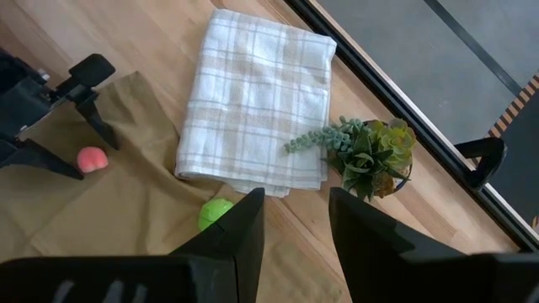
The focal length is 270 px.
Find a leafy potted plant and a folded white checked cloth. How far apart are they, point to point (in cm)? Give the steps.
Leafy potted plant: at (370, 151), depth ≈ 32.9 cm
Folded white checked cloth: at (262, 100), depth ≈ 39.0 cm
Difference in the image plane ≈ 15.1 cm
Depth difference = 39.0 - 32.9 = 6.1 cm
Distance = √(difference in the image plane² + depth difference²) = √(15.1² + 6.1²) = 16.3 cm
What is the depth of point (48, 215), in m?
0.337
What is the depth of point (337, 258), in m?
0.393
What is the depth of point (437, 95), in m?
1.501
